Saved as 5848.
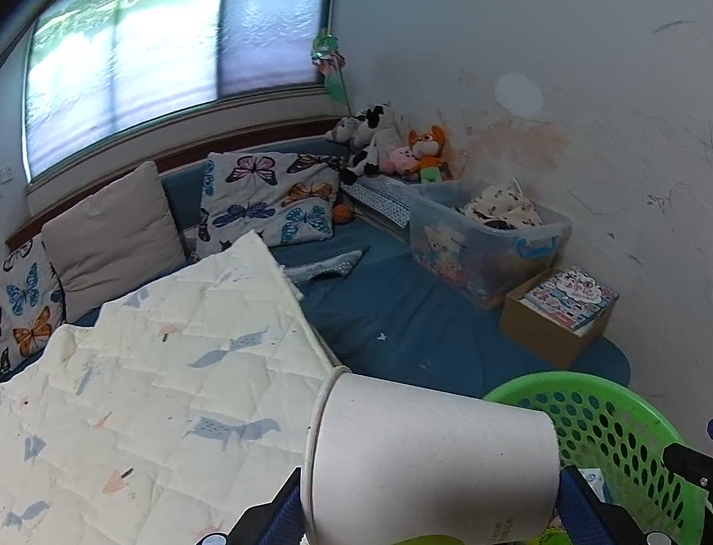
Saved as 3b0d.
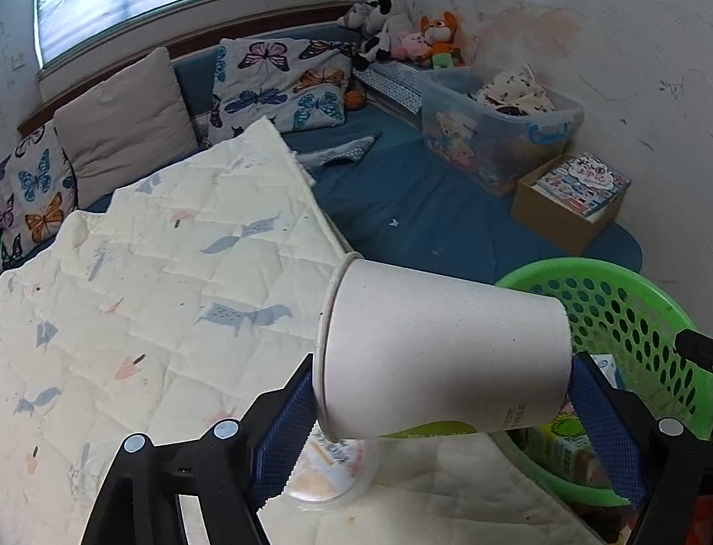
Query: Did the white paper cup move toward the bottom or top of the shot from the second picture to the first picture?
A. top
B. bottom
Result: B.
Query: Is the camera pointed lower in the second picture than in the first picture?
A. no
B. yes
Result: B.
